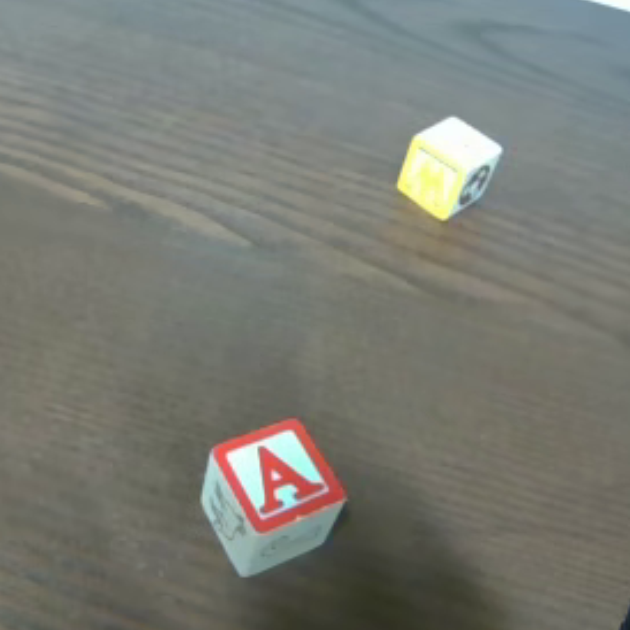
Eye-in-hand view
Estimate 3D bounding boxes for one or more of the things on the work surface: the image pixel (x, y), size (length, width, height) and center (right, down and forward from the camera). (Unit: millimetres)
1. red letter block: [270, 497], [33, 32, 30], [-14, 56, 216] mm

